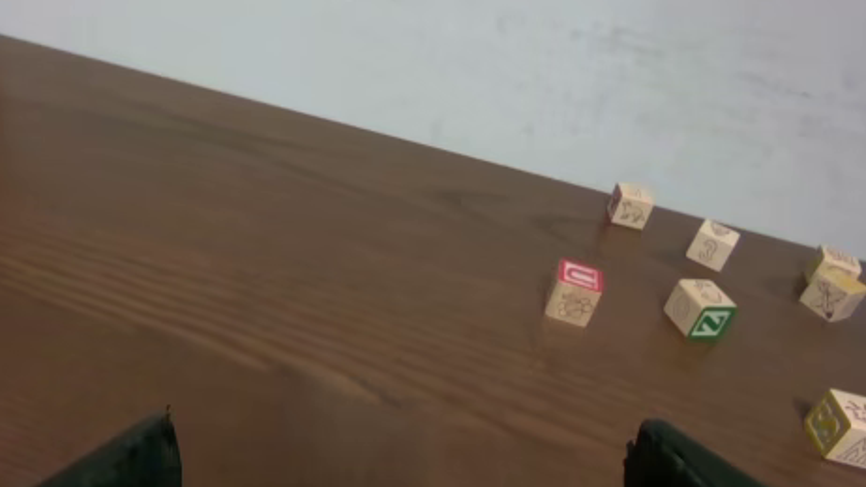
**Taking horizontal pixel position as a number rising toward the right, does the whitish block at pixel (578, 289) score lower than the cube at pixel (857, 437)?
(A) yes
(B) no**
(A)

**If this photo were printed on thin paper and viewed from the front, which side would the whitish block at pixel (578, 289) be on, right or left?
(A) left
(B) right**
(B)

